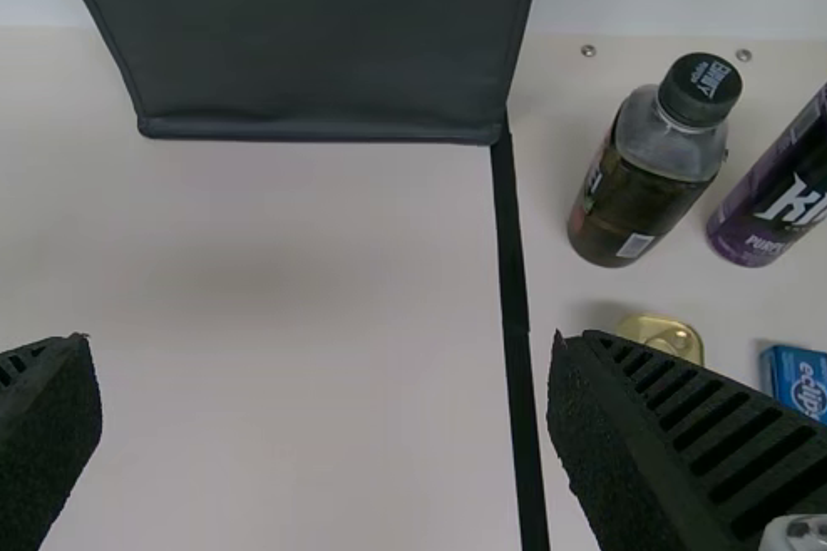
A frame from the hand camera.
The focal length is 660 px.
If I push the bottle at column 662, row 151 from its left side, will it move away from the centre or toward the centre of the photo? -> Away from the centre
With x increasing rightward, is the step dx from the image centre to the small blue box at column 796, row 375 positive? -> Yes
